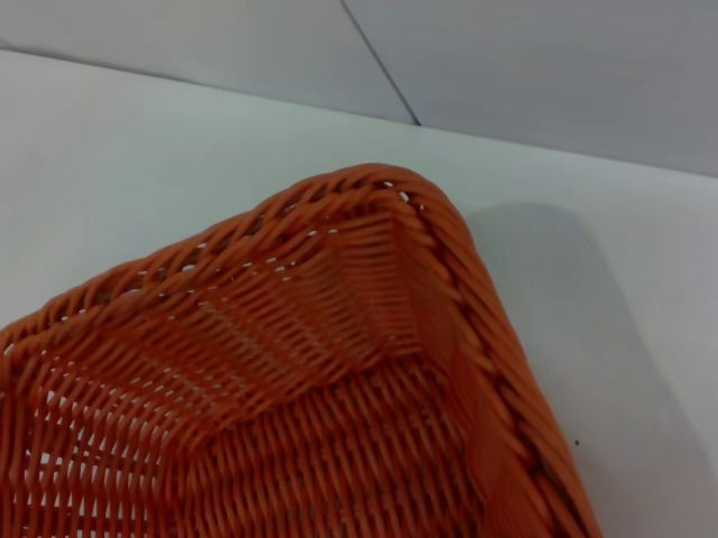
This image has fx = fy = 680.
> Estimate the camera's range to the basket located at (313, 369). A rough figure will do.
Its depth is about 0.30 m.
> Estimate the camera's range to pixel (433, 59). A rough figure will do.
Its depth is about 0.28 m.
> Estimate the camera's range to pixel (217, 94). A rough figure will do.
Its depth is about 0.41 m.
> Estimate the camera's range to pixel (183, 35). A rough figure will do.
Its depth is about 0.37 m.
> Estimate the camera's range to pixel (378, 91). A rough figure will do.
Its depth is about 0.32 m.
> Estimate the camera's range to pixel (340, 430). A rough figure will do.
Its depth is about 0.29 m.
